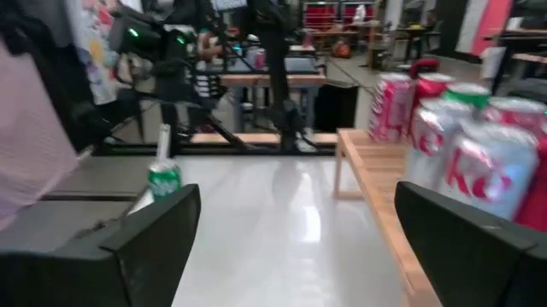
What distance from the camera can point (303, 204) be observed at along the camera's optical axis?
65.4 cm

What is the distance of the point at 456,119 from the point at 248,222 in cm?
43.0

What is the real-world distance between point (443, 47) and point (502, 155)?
5381mm

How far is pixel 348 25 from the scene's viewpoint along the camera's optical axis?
468.0 centimetres

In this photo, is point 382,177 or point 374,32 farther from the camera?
point 374,32

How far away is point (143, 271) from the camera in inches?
2.76

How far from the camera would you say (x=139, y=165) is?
0.869 m

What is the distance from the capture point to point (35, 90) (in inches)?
57.88

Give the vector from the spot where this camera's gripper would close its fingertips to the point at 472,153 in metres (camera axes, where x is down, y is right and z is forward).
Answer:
(-0.019, 0.169, 0.134)

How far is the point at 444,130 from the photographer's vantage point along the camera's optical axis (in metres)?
0.312

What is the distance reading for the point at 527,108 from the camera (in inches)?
12.01

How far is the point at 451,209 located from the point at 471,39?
5583mm

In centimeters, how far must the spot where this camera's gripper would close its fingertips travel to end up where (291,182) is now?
64.4

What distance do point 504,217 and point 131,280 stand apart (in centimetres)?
30.6

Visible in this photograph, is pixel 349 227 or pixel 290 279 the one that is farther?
pixel 349 227

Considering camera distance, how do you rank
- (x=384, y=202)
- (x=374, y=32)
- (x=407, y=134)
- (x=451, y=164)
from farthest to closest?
(x=374, y=32) > (x=407, y=134) > (x=384, y=202) > (x=451, y=164)

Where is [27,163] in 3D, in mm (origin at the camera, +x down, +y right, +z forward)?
(50, -1228, 1402)

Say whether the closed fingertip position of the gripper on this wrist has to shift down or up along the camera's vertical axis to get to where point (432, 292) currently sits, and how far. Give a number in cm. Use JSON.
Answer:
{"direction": "down", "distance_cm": 10.3}

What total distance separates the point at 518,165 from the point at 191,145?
2.849 ft

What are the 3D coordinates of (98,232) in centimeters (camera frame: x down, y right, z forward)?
(2.0, -4.3, 6.9)

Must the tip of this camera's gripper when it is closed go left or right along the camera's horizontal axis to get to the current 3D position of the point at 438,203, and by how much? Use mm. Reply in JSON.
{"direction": "right", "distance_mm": 41}

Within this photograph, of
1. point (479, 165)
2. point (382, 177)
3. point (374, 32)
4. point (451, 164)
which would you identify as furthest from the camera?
point (374, 32)

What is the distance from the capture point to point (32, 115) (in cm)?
144.8

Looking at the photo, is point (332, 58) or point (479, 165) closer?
point (479, 165)

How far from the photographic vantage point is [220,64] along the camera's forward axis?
7.896 ft

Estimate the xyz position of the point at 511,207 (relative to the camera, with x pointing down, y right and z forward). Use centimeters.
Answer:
(4.8, 21.5, 24.4)
